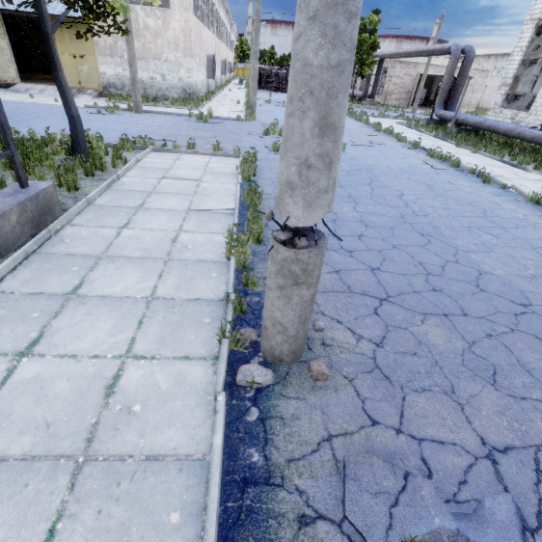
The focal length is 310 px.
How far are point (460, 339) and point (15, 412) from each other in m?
4.80

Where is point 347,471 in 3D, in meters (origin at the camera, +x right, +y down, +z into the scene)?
(0.59, 1.55, 2.41)

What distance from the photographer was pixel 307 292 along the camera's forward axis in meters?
2.86

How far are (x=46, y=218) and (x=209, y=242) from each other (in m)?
2.94

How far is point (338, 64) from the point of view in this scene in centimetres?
213

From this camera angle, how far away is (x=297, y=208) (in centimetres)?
250

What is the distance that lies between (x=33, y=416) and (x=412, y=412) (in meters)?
3.43

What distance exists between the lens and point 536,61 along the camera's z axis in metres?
22.2

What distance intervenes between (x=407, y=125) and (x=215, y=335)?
24.8 metres

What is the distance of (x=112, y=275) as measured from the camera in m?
4.38

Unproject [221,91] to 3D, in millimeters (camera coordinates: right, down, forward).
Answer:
(-6126, -21998, 37413)

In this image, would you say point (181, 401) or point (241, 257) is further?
point (241, 257)

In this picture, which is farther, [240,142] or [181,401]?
[240,142]

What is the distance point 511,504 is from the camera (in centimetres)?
235

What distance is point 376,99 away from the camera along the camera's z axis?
41.6 meters

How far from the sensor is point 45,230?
499cm

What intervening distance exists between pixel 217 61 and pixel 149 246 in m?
42.2

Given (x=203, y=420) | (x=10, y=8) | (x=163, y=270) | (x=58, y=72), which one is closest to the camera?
(x=203, y=420)

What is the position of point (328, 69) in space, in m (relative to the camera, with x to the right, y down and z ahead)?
(0.39, -1.39, 2.12)

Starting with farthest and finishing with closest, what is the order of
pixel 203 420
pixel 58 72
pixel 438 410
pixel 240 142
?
pixel 240 142, pixel 58 72, pixel 438 410, pixel 203 420

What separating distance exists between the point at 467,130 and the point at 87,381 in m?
25.5

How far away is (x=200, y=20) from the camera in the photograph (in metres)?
23.7

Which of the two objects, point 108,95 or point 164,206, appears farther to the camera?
point 108,95
